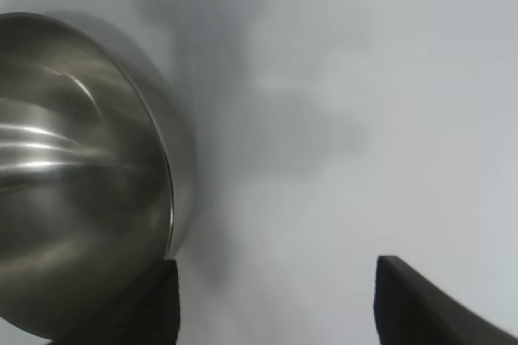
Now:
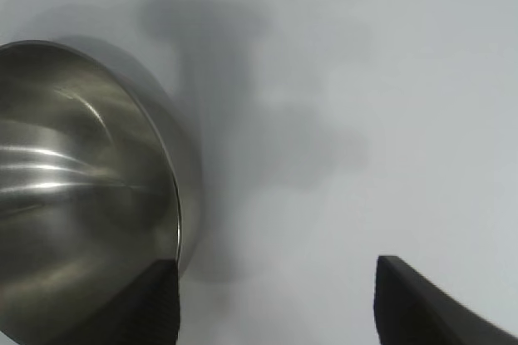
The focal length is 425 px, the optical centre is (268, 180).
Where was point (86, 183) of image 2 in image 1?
[77, 162]
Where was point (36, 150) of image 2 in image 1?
[25, 128]
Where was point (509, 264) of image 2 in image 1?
[503, 249]
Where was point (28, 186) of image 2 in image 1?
[18, 165]
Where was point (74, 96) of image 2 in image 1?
[63, 73]
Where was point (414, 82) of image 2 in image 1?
[413, 63]
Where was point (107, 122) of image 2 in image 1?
[98, 100]
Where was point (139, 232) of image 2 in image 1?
[131, 213]
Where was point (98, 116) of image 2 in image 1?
[88, 94]
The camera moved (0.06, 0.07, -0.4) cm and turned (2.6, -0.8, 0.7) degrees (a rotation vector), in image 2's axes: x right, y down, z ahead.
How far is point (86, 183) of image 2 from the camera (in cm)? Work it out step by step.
Same point in image 1: (77, 162)
Lens distortion: small
Without the rotation = (77, 162) rotated by (-2.6, 0.8, -0.7) degrees = (84, 184)
Parallax in x = 84 − 86 = -2 px, too small to triangulate
Depth ≈ 33.4 cm
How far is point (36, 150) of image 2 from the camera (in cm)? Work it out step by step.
Same point in image 1: (25, 128)
Lens distortion: small
Without the rotation = (25, 128) rotated by (-2.6, 0.8, -0.7) degrees = (33, 151)
Parallax in x = 33 − 36 = -3 px, too small to triangulate
Depth ≈ 31.9 cm
